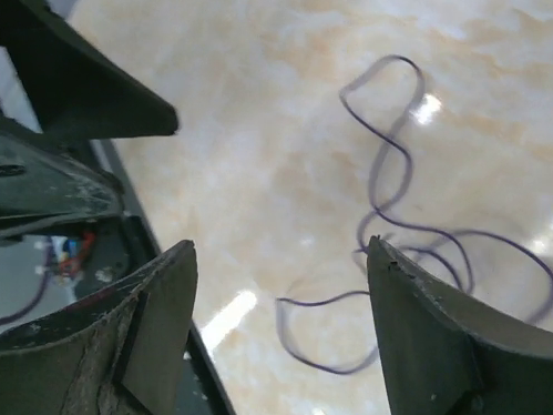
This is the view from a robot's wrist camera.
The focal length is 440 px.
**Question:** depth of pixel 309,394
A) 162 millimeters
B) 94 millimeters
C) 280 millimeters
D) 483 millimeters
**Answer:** C)

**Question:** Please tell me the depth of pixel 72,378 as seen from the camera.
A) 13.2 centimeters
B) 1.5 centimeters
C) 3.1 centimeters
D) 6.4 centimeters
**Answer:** D)

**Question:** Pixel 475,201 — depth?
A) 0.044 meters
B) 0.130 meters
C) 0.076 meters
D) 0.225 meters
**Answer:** D)

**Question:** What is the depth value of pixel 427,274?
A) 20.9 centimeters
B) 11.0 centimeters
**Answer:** B)

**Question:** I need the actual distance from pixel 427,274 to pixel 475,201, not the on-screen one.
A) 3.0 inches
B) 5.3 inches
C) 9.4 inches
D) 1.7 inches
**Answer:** B)

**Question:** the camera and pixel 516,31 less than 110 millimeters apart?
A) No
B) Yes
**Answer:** A)

